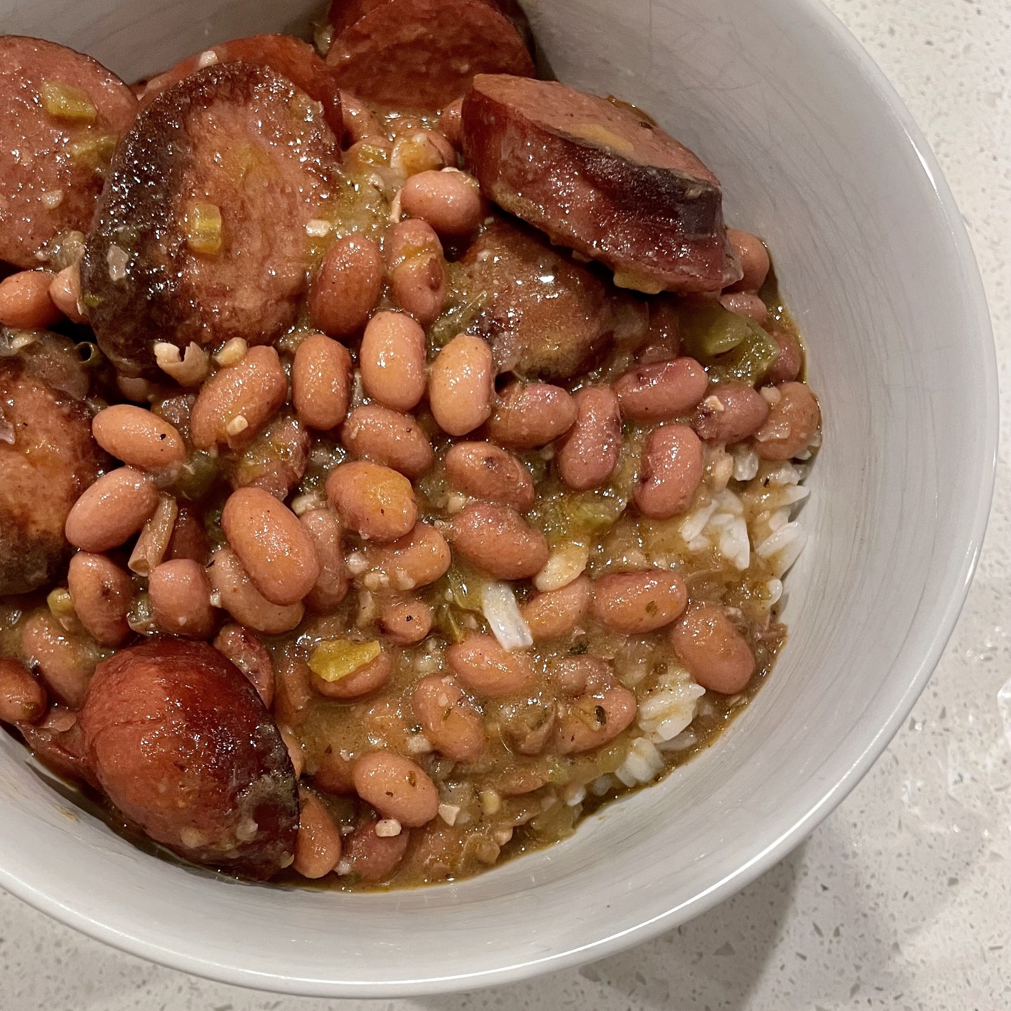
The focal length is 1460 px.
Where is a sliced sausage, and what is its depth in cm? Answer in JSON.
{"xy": [209, 216], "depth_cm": 17.9}
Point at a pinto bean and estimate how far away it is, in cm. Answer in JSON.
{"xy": [271, 544], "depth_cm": 17.2}
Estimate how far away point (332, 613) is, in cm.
18.4
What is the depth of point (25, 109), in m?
0.186
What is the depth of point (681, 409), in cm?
18.8
